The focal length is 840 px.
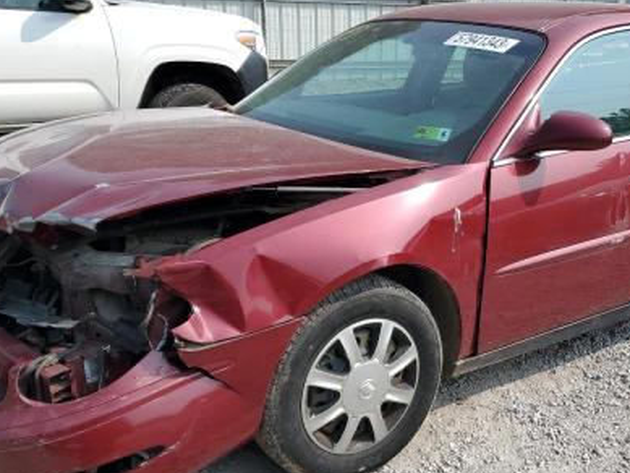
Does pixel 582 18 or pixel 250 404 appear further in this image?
pixel 582 18

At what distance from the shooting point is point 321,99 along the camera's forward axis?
3911mm

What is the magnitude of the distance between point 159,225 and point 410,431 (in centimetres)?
118

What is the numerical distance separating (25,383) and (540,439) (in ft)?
6.46

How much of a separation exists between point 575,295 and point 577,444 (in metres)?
0.63

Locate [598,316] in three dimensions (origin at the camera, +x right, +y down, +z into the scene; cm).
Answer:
(127, 36, 369)

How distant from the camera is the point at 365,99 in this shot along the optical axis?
3.79 metres

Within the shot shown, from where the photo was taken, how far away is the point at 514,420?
344cm

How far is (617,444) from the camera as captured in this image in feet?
10.8

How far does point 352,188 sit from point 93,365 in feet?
3.44

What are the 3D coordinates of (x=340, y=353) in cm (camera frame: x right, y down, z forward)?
(9, 40, 285)

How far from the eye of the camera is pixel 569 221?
11.0 ft

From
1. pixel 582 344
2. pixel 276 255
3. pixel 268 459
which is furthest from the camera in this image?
pixel 582 344

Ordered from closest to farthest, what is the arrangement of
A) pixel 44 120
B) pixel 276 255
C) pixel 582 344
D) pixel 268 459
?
pixel 276 255 → pixel 268 459 → pixel 582 344 → pixel 44 120

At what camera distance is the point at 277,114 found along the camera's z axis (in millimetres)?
3895

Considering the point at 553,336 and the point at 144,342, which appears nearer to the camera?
the point at 144,342

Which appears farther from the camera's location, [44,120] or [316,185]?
[44,120]

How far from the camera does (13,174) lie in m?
3.10

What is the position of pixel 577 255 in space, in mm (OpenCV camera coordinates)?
(1090, 77, 3427)

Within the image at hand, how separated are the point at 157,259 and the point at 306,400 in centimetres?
67

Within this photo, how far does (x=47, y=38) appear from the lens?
6.65m

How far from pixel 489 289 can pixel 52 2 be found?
4.85 metres

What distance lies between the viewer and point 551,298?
11.2 ft
